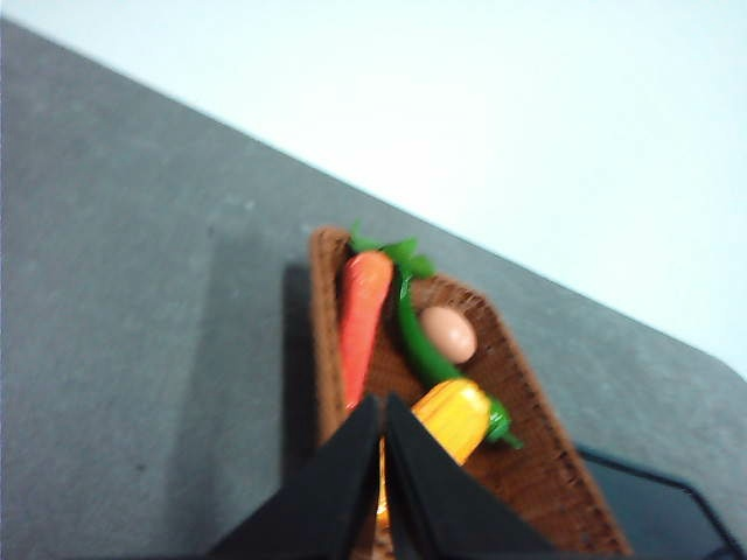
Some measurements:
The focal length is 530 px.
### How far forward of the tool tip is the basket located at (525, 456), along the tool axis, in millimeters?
209 millimeters

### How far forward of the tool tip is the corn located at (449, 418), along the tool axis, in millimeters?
177 millimeters

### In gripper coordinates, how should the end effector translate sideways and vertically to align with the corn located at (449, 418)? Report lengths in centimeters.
Right: 4.1 centimeters and down: 12.7 centimeters

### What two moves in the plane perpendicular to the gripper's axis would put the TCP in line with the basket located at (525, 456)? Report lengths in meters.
Right: 0.102 meters and down: 0.182 meters

